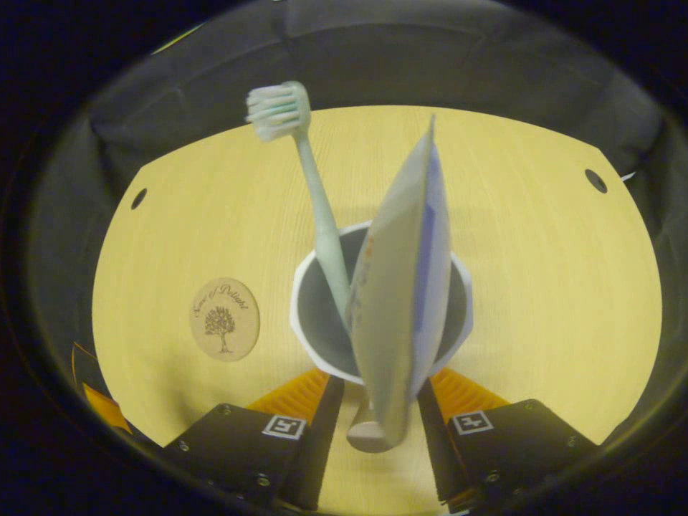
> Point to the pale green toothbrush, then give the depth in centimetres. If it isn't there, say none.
(319, 216), 10.2 cm
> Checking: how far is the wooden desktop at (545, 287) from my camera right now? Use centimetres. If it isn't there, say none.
~15.5 cm
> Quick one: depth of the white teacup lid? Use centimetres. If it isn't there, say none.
none
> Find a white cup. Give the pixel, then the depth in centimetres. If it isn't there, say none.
(296, 310), 9.8 cm
